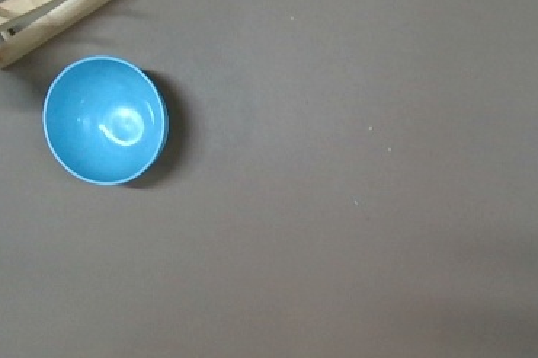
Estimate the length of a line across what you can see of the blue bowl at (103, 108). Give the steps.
Physical size ≈ 13.5 cm
Opposite edges: (106, 57), (106, 184)
Size in the image = 184 − 57 = 127 px
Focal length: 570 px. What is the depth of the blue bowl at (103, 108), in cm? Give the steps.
Distance from the camera = focal length × physical size / size in the image = 570 × 13.5 / 127 = 60.6 cm
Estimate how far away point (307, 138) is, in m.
0.638
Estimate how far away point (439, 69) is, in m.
0.622
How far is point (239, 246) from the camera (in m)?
0.656
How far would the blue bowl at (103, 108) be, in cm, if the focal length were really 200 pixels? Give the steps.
Distance from the camera = focal length × physical size / size in the image = 200 × 13.5 / 127 = 21.3 cm
